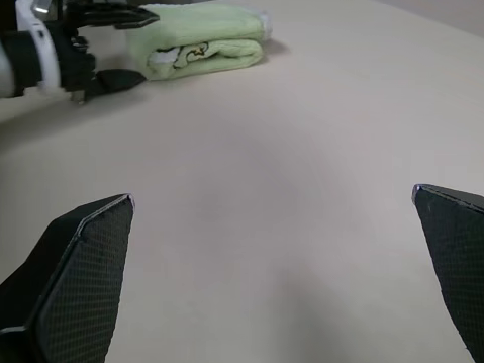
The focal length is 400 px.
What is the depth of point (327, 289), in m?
0.207
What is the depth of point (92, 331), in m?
0.072
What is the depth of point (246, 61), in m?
0.445
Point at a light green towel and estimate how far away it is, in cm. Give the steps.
Location: (196, 39)
Endpoints: (127, 43), (266, 40)
Apparent size = sqrt((266 - 127)^2 + (43 - 40)^2) = 139 px
Actual size ≈ 15.2 cm
Distance from the camera = focal length * actual size / apparent size = 400 * 15.2 / 139 = 43.7 cm
